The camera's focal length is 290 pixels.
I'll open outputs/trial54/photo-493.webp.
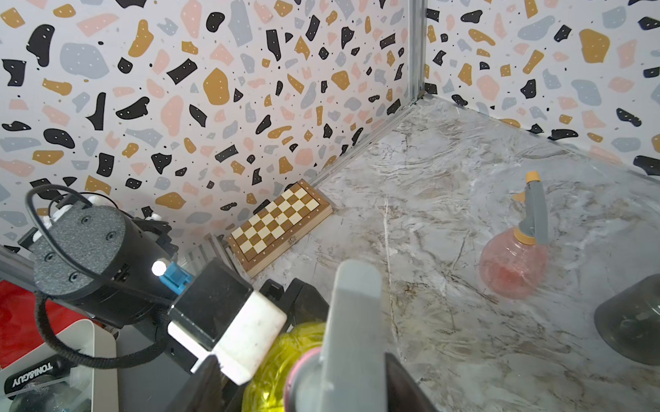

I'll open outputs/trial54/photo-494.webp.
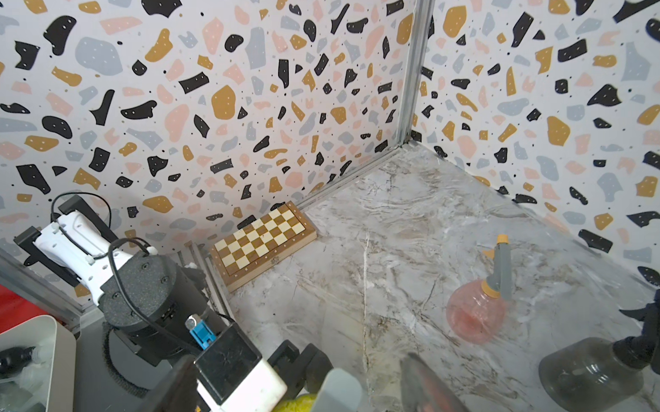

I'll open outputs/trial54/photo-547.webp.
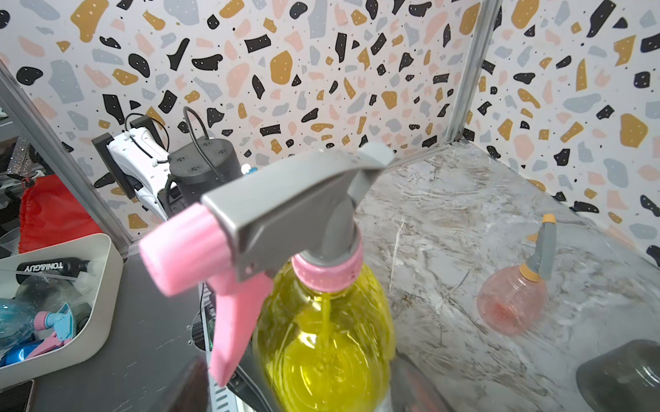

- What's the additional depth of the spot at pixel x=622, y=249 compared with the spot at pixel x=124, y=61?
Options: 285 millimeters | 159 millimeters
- 159 millimeters
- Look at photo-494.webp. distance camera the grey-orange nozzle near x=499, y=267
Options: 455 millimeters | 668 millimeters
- 455 millimeters
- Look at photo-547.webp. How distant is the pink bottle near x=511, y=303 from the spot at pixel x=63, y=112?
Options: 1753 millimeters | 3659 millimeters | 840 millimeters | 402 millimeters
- 840 millimeters
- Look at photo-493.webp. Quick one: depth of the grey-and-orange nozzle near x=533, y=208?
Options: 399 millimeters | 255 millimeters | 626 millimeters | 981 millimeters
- 399 millimeters
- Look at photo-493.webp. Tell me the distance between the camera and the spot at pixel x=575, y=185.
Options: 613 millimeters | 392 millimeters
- 613 millimeters
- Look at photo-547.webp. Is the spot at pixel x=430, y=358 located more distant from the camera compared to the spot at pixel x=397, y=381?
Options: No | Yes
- Yes
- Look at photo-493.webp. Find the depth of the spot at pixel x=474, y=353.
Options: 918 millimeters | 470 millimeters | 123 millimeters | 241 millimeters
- 470 millimeters
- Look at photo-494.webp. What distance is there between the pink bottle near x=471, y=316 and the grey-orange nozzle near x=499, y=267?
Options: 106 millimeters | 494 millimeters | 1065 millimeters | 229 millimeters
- 106 millimeters
